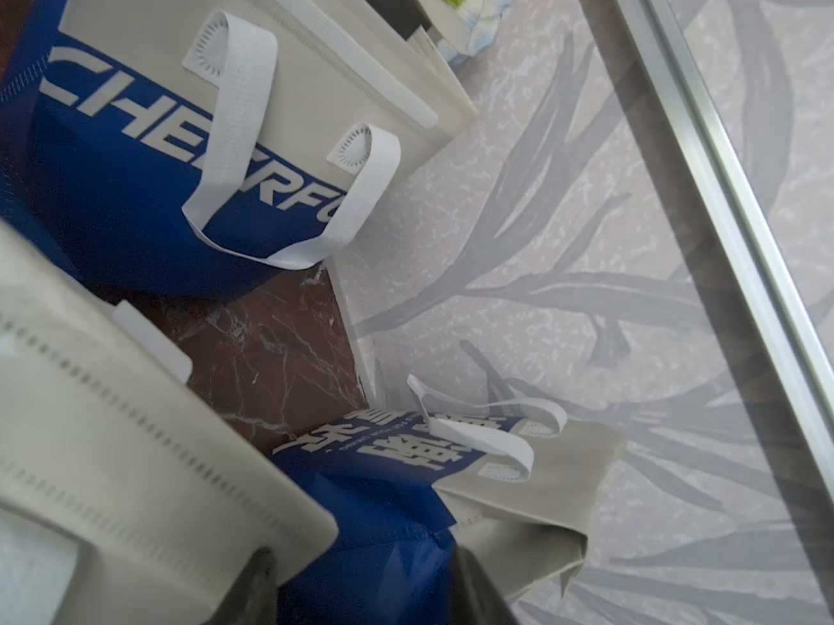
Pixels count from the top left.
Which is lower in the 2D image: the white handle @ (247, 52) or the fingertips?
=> The fingertips
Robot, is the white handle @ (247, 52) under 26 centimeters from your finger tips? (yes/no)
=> Yes
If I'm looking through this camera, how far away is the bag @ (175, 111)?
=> 21.4 centimeters
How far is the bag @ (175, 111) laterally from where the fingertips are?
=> Left 9.3 centimeters
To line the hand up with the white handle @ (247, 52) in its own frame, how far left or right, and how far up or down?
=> Left 5.0 centimeters, then up 10.0 centimeters
